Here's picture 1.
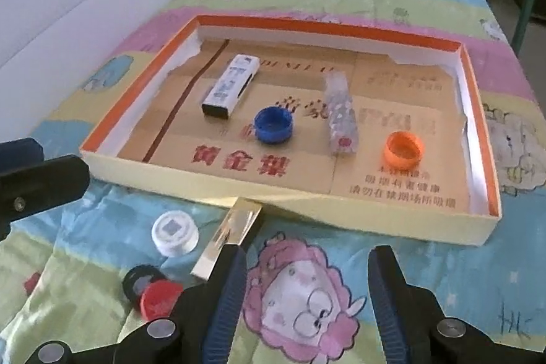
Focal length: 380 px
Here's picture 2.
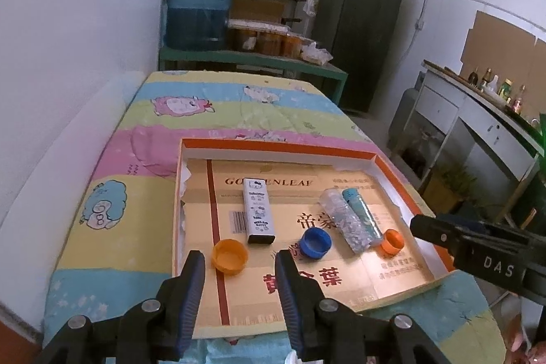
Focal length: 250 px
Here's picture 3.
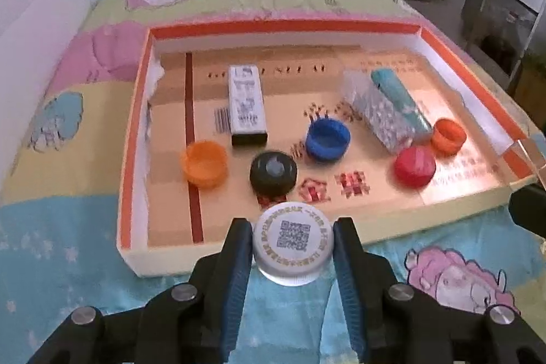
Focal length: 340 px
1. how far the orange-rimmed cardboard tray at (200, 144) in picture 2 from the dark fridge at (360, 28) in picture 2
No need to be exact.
That's roughly 205 centimeters.
